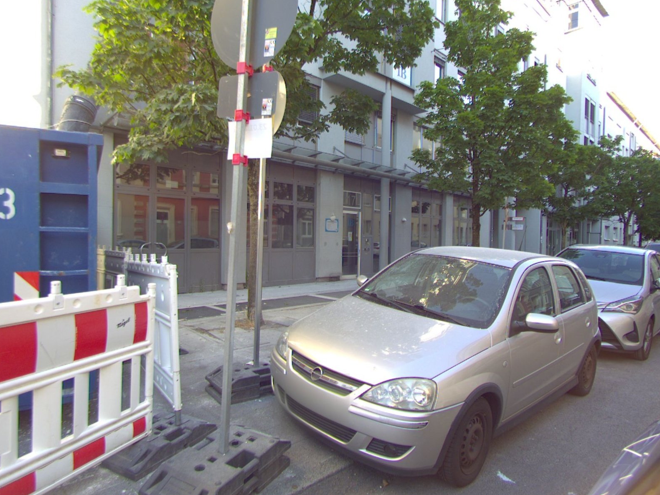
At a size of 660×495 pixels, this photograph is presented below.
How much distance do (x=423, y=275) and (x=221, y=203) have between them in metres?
7.83

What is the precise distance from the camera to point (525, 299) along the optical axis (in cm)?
421

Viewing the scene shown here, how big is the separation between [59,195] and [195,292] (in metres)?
7.17

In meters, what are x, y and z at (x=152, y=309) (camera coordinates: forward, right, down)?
(7.58, -3.32, 1.11)

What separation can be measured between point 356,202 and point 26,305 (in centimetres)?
1511

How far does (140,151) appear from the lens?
199 inches

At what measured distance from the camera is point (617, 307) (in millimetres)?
5802

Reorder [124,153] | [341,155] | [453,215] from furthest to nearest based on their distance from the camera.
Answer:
[453,215] → [341,155] → [124,153]

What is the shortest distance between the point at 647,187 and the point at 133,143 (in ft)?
102

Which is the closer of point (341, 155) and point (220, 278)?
point (220, 278)

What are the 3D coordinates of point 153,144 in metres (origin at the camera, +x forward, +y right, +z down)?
(9.25, -4.03, -2.28)

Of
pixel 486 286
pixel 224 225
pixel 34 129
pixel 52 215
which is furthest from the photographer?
pixel 224 225

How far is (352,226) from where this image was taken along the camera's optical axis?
692 inches

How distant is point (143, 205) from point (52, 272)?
72.0 ft

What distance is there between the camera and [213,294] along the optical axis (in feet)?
31.7

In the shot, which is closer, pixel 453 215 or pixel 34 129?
pixel 34 129

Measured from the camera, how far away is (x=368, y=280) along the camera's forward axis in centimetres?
405

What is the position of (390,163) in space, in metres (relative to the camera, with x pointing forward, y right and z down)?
(14.29, 2.05, -2.75)

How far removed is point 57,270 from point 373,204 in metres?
12.8

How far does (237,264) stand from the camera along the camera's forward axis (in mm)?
2327

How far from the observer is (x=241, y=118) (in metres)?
2.29

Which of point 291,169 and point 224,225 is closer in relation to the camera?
point 224,225

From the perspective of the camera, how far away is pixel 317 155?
13072 millimetres
